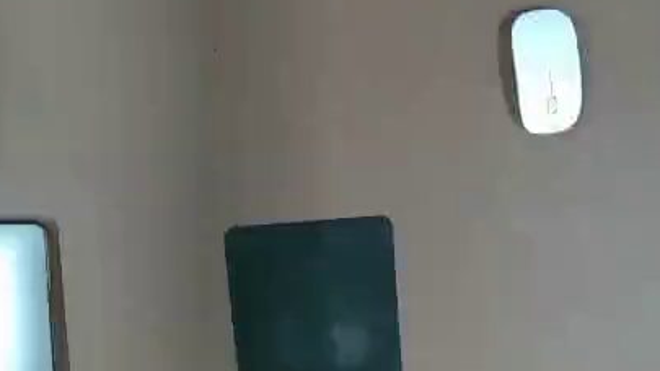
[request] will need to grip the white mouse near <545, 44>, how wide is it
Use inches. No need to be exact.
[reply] 2 inches.
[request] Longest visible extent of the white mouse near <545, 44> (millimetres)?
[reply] 114 millimetres.
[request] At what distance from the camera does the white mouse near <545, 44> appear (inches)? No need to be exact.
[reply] 22 inches.
